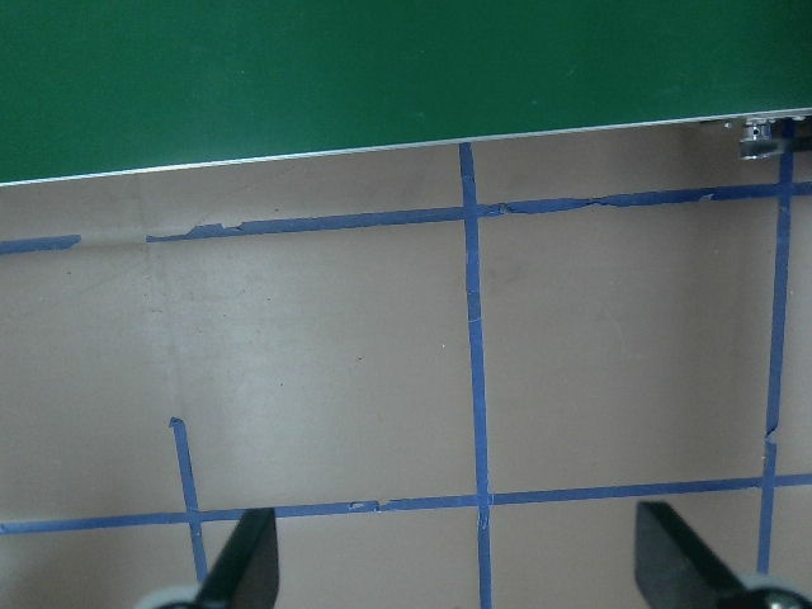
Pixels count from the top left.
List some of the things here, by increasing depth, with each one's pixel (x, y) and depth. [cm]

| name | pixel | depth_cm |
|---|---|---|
| green board | [91, 86] | 36.4 |
| blue tape strip | [471, 209] | 44.7 |
| blue tape strip | [65, 241] | 45.4 |
| blue tape strip | [466, 500] | 49.5 |
| blue tape strip | [189, 492] | 49.5 |
| blue tape strip | [159, 518] | 50.1 |

